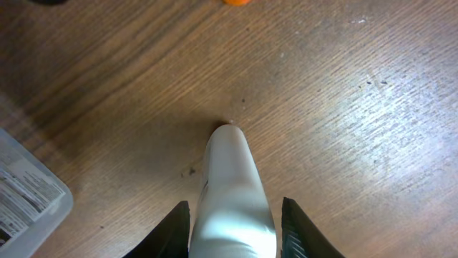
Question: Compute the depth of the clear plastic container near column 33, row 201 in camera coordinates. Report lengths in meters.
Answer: 0.138 meters

